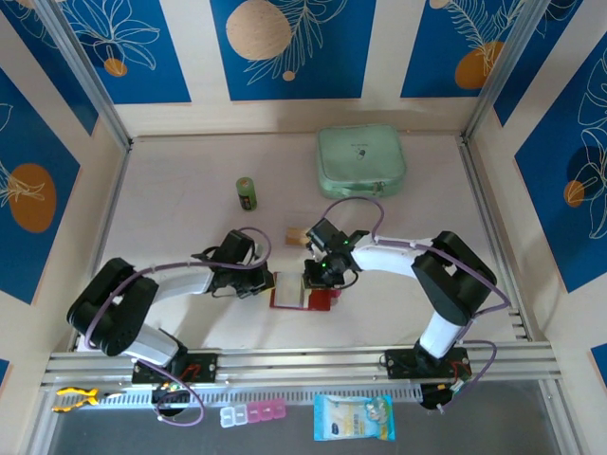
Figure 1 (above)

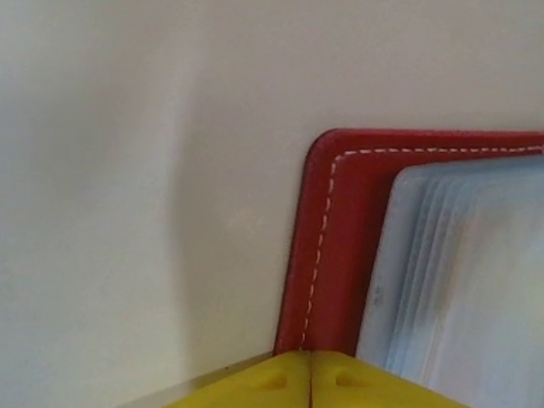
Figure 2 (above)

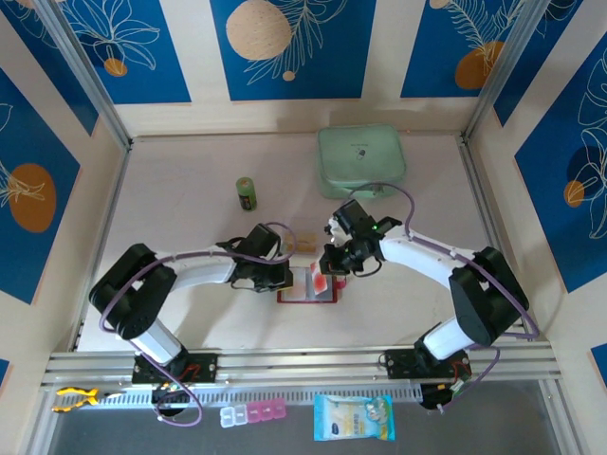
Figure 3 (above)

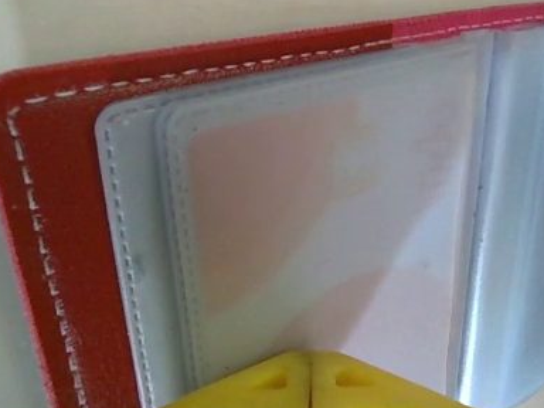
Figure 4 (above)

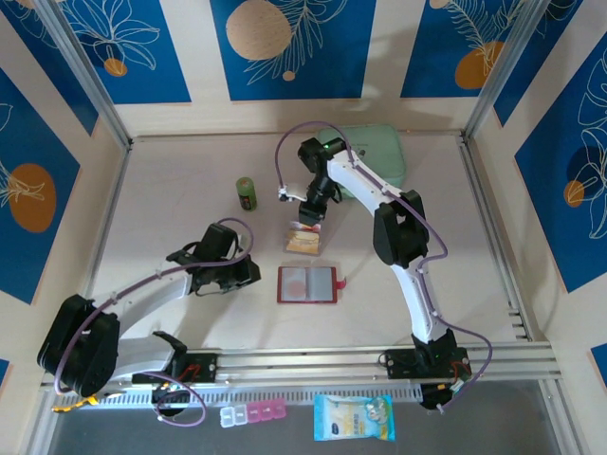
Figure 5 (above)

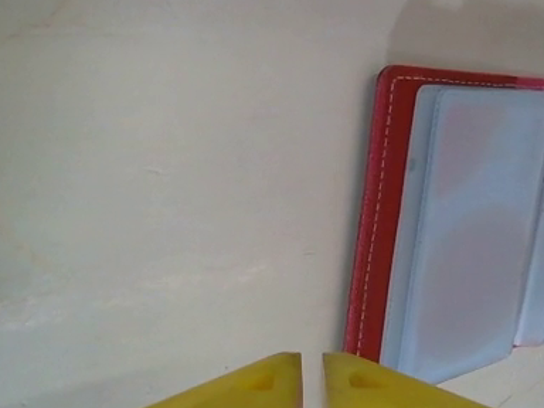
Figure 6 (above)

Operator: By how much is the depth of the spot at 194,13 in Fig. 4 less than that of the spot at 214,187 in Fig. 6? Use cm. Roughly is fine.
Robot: 6 cm.
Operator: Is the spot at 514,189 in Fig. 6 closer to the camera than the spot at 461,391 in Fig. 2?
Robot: No.
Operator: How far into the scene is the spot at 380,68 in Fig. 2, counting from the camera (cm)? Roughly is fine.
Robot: 8 cm.
